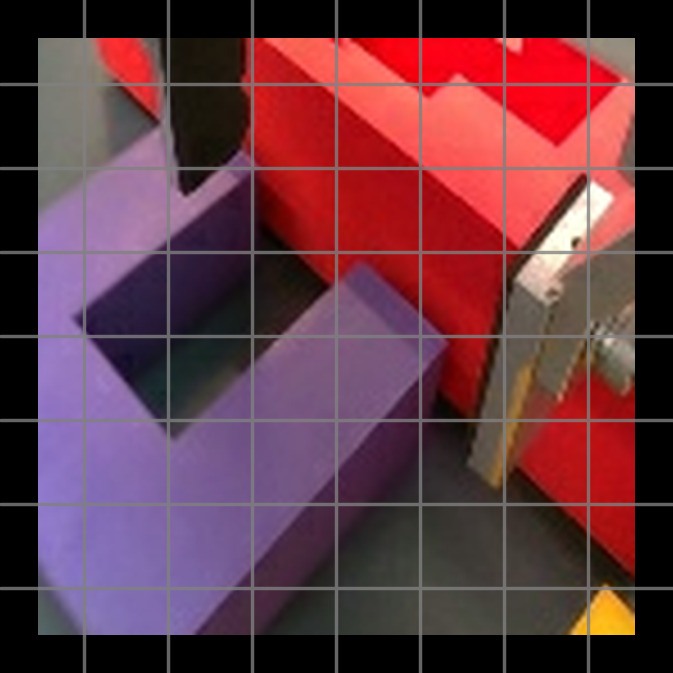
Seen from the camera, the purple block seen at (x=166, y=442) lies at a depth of 15.8 cm.
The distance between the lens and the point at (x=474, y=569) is 18.1 cm.
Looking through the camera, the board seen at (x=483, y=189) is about 17.2 cm away.
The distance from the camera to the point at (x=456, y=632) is 17.2 cm.
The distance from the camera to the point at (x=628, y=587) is 18.2 cm.
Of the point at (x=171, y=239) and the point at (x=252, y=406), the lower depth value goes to the point at (x=252, y=406).
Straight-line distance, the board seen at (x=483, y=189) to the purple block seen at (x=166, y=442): 8.6 cm.
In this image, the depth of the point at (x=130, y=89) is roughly 25.9 cm.
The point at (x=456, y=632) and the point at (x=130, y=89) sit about 18.2 cm from each other.
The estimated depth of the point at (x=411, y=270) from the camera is 19.2 cm.
